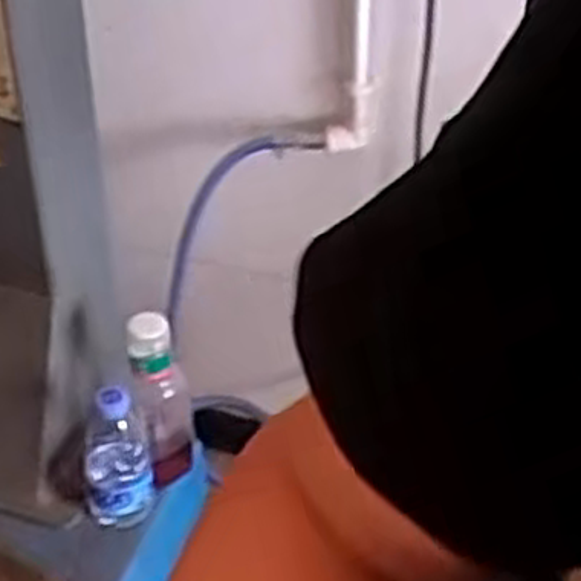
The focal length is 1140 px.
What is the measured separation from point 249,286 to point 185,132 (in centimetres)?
27.5

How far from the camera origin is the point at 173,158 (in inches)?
69.61

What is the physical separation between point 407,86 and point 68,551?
64.7 centimetres

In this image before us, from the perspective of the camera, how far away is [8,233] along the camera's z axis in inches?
42.16

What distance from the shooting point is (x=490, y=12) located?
1.31 meters

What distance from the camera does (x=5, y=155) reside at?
1.01 meters

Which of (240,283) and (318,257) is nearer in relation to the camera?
(318,257)

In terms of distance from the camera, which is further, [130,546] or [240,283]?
[240,283]

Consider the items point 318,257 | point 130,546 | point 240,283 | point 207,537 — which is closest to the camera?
point 318,257

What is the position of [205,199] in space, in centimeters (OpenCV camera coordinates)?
(-11.0, -11.7, 146.9)

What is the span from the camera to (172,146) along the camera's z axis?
5.731 feet

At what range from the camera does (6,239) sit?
1.08 meters

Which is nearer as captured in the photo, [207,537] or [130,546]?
[207,537]

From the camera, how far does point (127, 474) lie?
3.694 feet

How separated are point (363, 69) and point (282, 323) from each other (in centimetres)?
47.1

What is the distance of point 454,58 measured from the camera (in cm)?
133.1

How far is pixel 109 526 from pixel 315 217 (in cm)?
62.2

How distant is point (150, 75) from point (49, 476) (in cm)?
66.2

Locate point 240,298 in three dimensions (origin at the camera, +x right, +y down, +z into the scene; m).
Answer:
(-0.073, 0.013, 1.651)

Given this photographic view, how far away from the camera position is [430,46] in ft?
4.30

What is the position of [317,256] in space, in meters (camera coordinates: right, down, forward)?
(0.007, -0.009, 0.316)

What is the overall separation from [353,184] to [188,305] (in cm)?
28.7

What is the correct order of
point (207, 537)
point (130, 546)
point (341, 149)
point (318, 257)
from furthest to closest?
1. point (341, 149)
2. point (130, 546)
3. point (207, 537)
4. point (318, 257)
